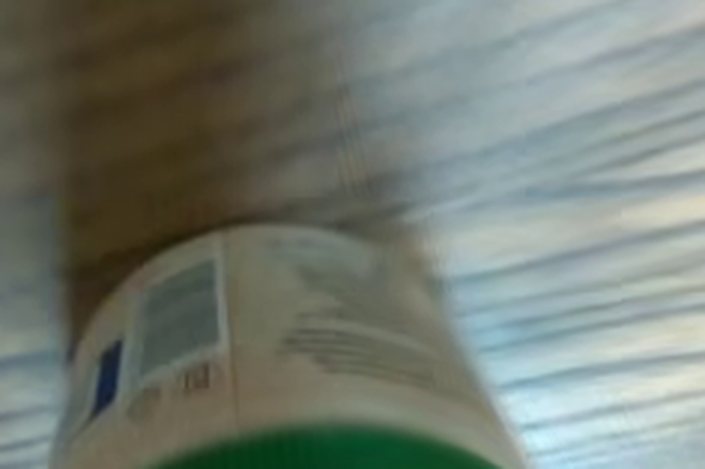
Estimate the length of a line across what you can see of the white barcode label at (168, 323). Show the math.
Actual size ≈ 1.4 cm
Edge pixels: (132, 339), (223, 301)
Apparent size = √((223 − 132)² + (339 − 301)²) = 99 px
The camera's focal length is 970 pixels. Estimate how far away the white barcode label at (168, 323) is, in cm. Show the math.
Distance = focal length × actual size / apparent size = 970 × 1.4 / 99 = 13.7 cm
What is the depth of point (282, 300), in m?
0.130
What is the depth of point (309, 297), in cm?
13.1
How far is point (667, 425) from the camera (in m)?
0.188
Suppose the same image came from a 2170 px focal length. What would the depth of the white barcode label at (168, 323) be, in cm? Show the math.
Distance = focal length × actual size / apparent size = 2170 × 1.4 / 99 = 30.7 cm
